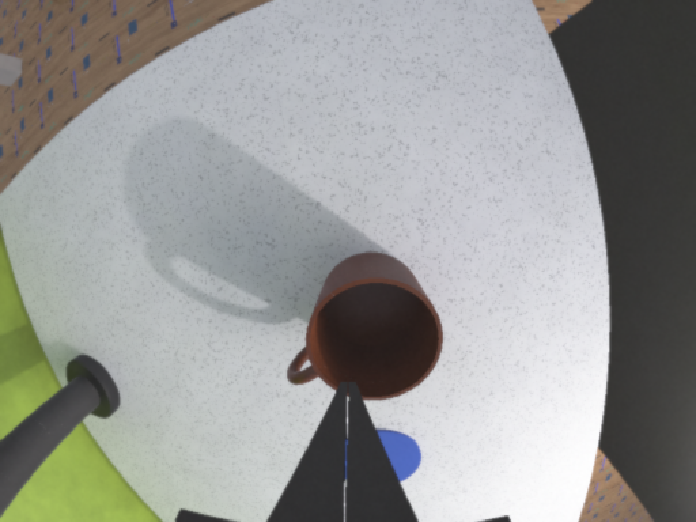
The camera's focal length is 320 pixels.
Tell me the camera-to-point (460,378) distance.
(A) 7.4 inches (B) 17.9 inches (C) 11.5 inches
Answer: (C) 11.5 inches
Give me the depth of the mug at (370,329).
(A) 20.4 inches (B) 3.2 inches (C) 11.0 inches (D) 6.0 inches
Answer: (C) 11.0 inches
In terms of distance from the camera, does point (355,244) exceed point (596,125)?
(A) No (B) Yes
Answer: (A) No
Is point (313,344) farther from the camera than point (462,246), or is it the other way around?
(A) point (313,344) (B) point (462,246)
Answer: (B) point (462,246)
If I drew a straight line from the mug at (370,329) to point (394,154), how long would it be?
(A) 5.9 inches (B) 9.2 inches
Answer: (A) 5.9 inches
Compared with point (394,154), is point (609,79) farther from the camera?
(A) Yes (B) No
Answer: (A) Yes
